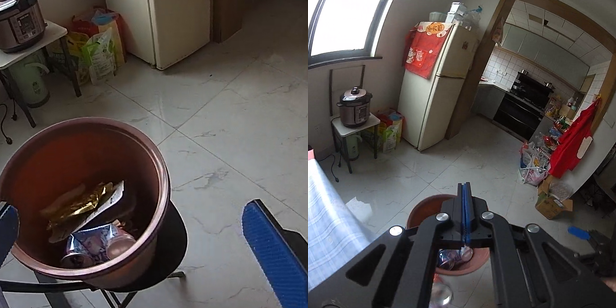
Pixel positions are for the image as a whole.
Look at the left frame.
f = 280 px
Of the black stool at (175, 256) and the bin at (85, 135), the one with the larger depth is the black stool.
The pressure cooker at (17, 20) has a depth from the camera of 100 cm.
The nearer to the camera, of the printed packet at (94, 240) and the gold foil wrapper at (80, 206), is the printed packet.
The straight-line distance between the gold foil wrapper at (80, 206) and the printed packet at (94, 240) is 9 cm.
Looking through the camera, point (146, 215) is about 45 cm away.
